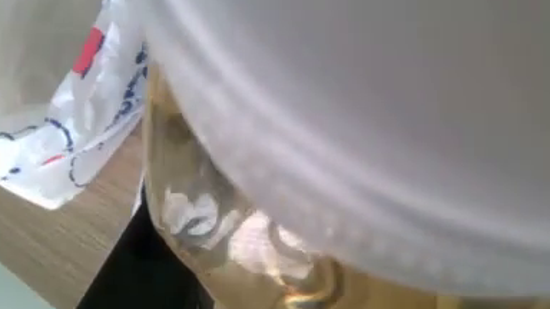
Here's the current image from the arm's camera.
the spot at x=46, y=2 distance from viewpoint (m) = 0.398
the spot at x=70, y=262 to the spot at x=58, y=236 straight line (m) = 0.023
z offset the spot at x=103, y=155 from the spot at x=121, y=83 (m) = 0.054
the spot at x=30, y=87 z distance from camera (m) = 0.383
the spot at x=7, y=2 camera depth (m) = 0.399
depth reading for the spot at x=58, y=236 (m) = 0.343
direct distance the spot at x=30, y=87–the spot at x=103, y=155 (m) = 0.109
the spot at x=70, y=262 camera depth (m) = 0.332
